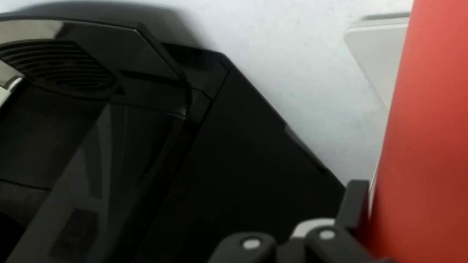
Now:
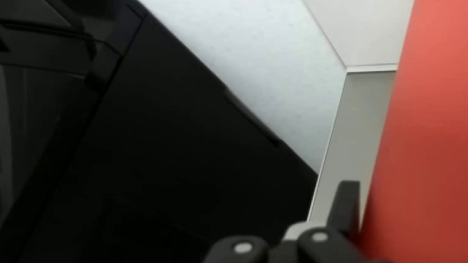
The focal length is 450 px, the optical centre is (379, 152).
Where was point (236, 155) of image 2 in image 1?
[290, 181]
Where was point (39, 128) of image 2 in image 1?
[149, 157]
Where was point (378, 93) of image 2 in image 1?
hidden
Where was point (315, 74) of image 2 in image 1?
[363, 116]
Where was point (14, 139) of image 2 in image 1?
[130, 165]
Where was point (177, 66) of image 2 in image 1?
[251, 108]
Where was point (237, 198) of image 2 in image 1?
[289, 218]
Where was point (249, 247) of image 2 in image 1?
on the gripper
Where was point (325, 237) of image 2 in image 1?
on the gripper
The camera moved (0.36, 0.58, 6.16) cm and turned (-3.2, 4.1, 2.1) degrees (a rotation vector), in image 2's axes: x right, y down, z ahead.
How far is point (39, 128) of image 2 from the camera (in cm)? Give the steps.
In image 1: (149, 157)
Lens distortion: small
Without the rotation = (149, 157) rotated by (3.2, -4.1, -2.1) degrees = (107, 141)
Shift in x = 107 - 39 = 68 px
Pixels from centre = 107 - 379 = -272 px
Depth = (focal length · move right - pixels from centre · move ahead) / shift = (450 · 0.36 - (-272) · 6.16) / 68 = (162 - (-1675.52)) / 68 = 1837.52 / 68 = 27.0 cm
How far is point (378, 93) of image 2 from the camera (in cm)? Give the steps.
In image 1: hidden, so can't triangulate
Depth by eye ≈ 28.8 cm
